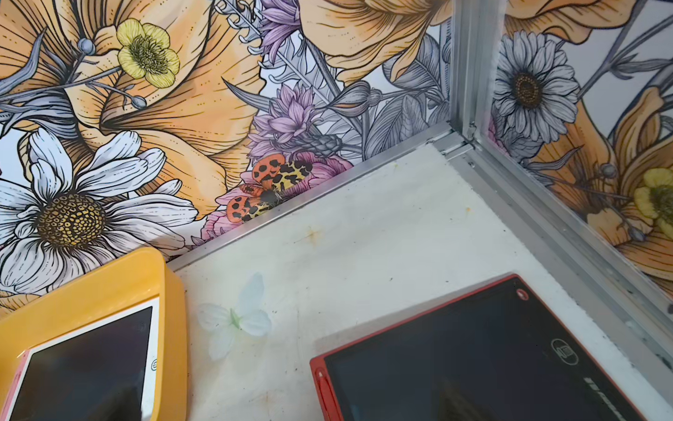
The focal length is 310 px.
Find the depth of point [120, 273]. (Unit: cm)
41.7
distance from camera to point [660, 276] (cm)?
34.3
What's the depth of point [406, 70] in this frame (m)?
0.452
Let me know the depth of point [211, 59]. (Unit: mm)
339
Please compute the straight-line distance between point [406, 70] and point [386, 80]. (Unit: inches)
1.2
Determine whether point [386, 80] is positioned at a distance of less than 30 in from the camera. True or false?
True
